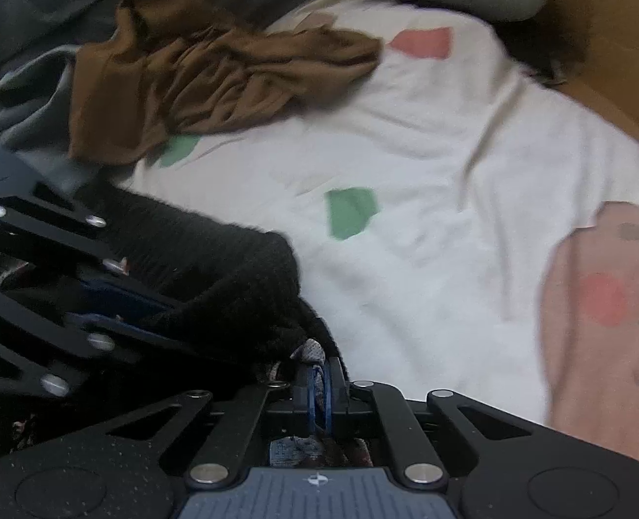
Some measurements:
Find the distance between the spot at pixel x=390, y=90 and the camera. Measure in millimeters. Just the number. 325
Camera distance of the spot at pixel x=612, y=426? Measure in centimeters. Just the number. 12.7
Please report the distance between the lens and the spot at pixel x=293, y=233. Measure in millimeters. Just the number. 248
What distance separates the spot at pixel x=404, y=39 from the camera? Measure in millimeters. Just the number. 343
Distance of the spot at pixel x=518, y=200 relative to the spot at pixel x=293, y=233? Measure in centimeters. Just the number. 16.1
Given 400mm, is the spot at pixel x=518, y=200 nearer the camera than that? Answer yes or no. Yes
